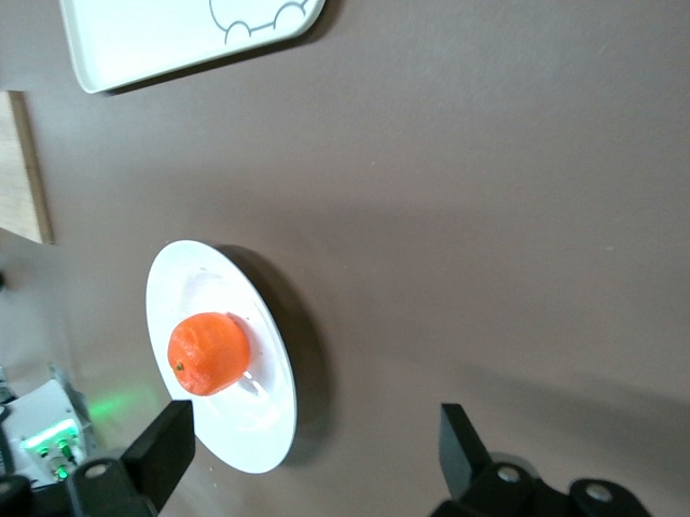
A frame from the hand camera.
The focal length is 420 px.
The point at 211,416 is 2.1 centimeters above the work surface.
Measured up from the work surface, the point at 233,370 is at 3.4 centimeters.
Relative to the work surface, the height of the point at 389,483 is 0.0 centimeters.
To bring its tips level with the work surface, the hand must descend 11.7 centimeters.
